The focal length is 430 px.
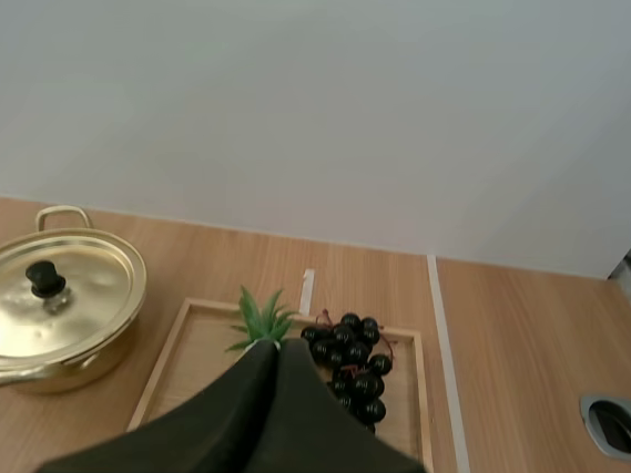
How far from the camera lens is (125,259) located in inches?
17.31

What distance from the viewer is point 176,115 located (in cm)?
49.2

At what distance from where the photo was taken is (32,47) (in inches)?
17.96

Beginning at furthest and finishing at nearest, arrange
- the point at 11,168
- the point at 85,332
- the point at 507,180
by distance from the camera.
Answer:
1. the point at 11,168
2. the point at 507,180
3. the point at 85,332

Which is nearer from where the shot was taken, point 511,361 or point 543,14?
point 543,14

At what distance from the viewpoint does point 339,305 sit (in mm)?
515

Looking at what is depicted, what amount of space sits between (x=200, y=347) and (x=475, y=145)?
37.2 centimetres

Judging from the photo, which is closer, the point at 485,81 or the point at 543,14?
the point at 543,14

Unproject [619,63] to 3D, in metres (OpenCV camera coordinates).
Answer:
(0.298, -0.170, 0.409)

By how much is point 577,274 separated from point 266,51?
51.0 cm

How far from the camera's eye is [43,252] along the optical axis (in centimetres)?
43.5

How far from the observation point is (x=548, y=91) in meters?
0.43

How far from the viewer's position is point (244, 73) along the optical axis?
1.484ft

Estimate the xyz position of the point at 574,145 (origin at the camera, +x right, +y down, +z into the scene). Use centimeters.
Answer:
(29.1, -10.2, 47.0)

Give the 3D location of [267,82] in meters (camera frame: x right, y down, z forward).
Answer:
(-0.050, -0.163, 0.456)

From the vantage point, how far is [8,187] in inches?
23.19

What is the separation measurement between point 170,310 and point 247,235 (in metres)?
0.15

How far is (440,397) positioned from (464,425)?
3.5 cm

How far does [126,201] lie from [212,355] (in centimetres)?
26.8

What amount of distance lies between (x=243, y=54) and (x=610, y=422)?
535mm

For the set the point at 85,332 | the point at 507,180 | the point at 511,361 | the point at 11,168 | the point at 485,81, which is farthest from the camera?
the point at 11,168

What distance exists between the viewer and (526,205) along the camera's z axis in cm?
53.0

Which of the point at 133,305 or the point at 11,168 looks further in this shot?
the point at 11,168
